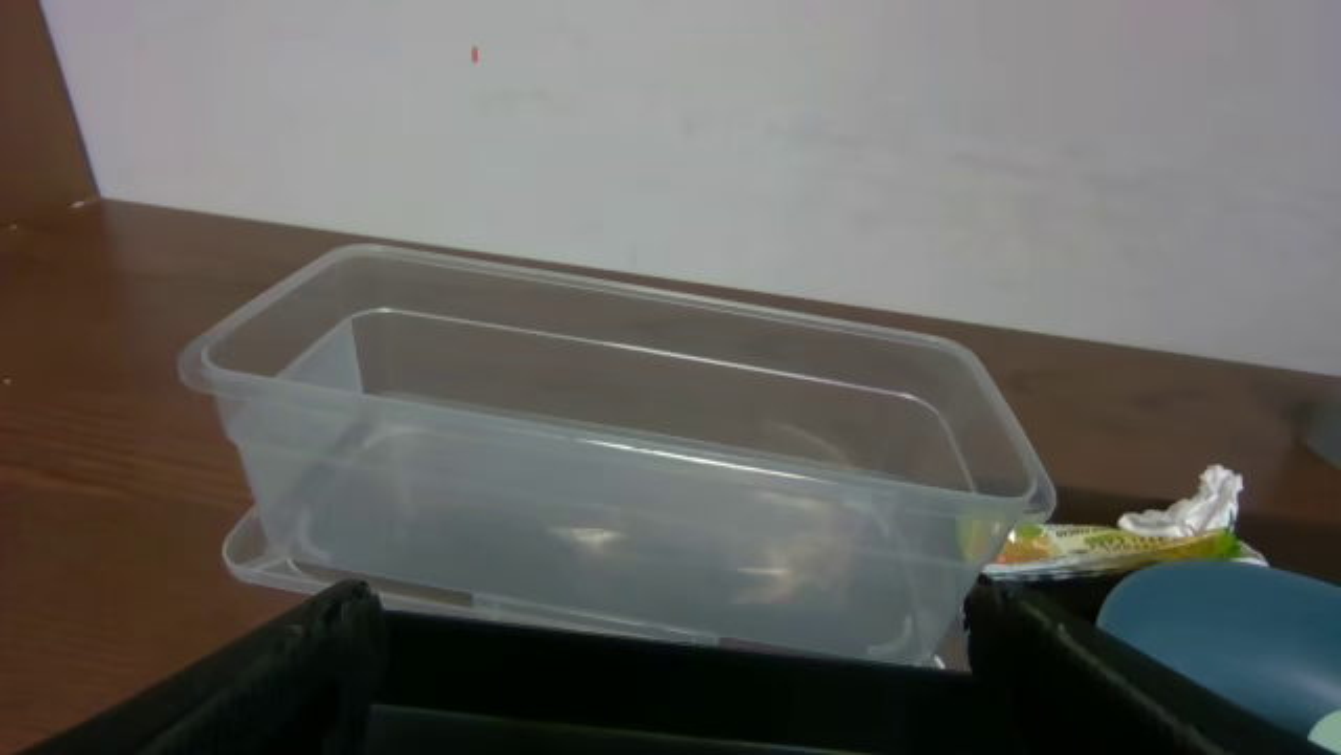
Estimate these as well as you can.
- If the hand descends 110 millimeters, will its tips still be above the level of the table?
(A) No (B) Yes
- B
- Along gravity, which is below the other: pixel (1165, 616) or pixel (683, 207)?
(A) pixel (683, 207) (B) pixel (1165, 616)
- B
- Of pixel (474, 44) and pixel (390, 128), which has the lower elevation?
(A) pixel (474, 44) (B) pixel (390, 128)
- B
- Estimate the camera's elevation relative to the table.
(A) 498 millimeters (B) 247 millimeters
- B
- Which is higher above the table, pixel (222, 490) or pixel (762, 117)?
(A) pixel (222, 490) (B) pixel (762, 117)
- B
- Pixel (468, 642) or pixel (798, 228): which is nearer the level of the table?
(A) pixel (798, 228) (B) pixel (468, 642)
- B
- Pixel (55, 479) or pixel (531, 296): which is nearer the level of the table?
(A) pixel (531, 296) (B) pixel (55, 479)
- B
